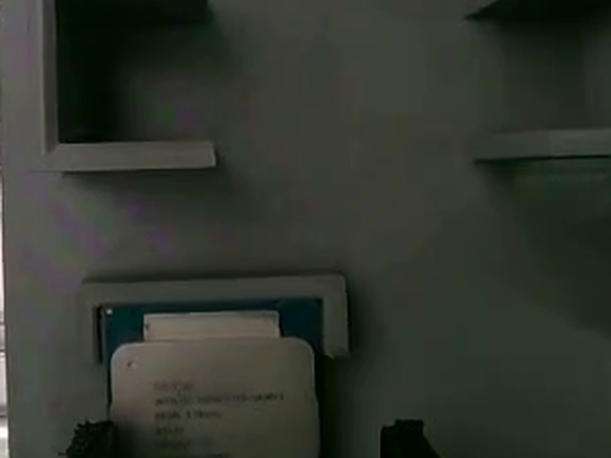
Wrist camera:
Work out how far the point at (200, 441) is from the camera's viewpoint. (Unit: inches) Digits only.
6.4
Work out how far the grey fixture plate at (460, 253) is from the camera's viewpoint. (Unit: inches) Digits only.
7.3
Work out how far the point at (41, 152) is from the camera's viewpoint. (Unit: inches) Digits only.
5.1
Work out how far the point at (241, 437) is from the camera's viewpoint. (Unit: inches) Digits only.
6.4
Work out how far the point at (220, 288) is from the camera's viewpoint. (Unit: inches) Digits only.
6.5
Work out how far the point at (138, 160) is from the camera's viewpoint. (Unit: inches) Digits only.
5.3
